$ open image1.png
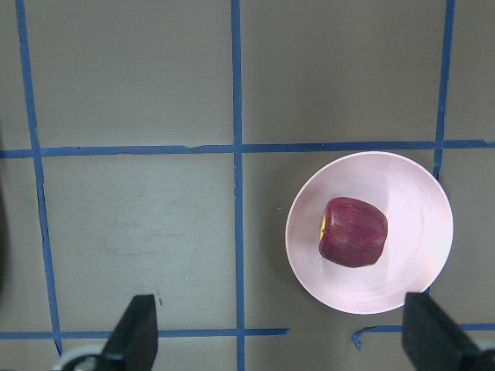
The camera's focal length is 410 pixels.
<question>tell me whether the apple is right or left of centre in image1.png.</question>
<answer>right</answer>
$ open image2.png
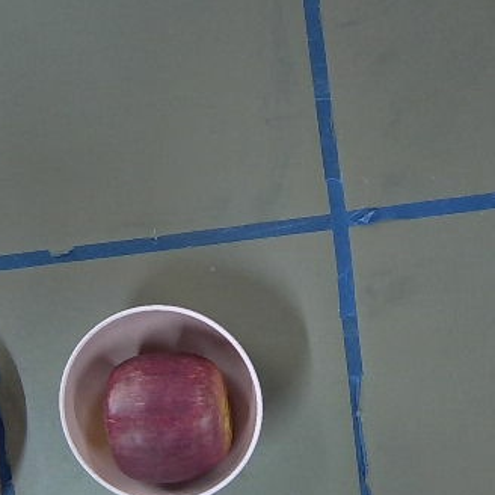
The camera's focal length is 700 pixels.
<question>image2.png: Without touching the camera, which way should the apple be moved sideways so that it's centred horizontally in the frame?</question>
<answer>right</answer>
